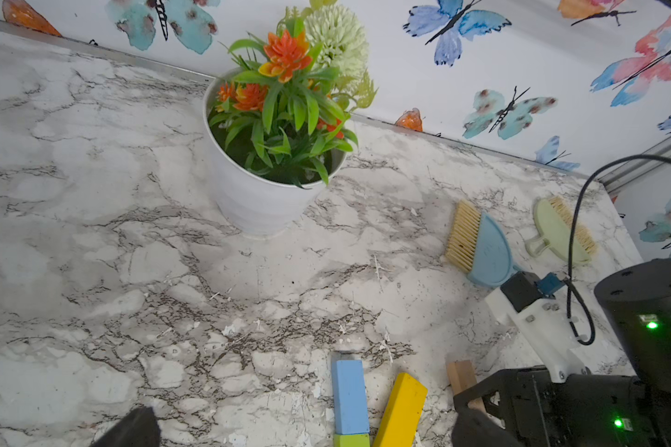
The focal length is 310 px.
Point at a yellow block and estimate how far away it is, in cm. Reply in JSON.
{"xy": [393, 442], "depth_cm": 29.0}
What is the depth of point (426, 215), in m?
0.45
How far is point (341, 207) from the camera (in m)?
0.41
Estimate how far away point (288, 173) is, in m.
0.24
